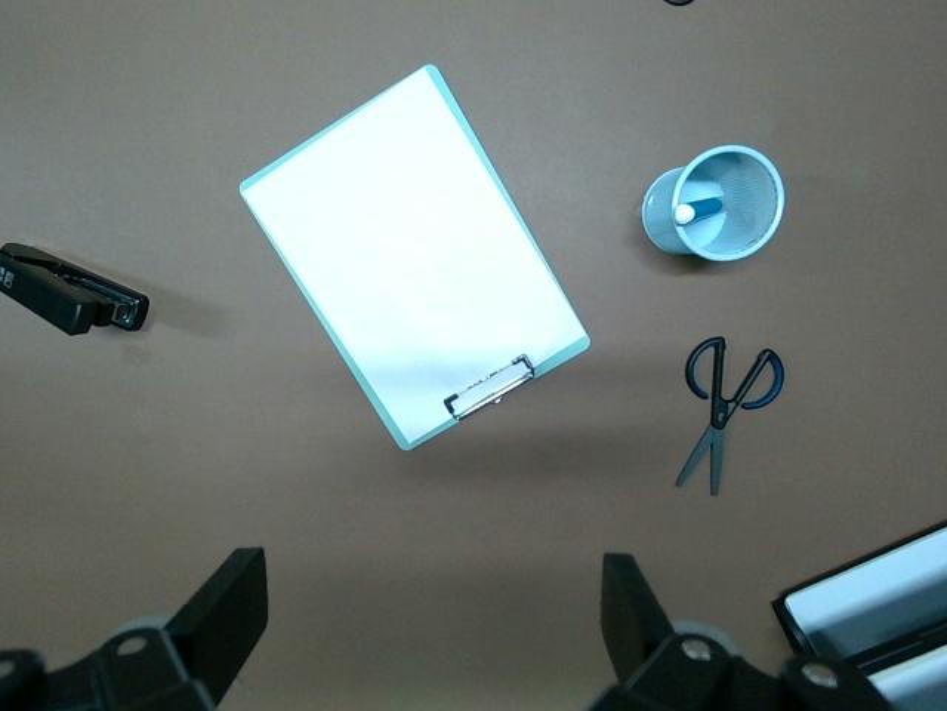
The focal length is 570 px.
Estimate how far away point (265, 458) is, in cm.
59.8
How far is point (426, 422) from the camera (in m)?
0.586
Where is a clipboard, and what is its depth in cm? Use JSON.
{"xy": [389, 215], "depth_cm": 55.4}
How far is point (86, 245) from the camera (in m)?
0.566
